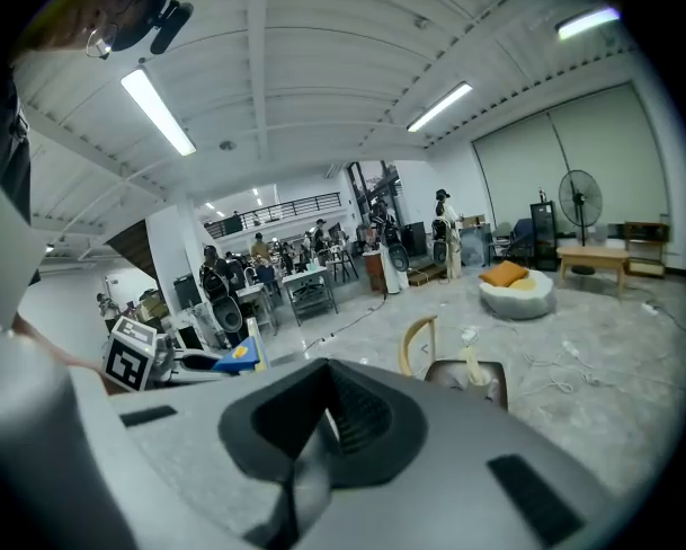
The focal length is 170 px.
Need the farther of point (445, 338) and point (446, 234) from the camera.
=> Point (446, 234).
Is point (388, 256) nearer the camera than point (424, 167), or is it the reverse?
=> Point (388, 256).
Is point (448, 260) less than 4.7 feet from the camera?
=> Nope.
How far is point (424, 167) from point (446, 234)?
=> 8.1 feet.
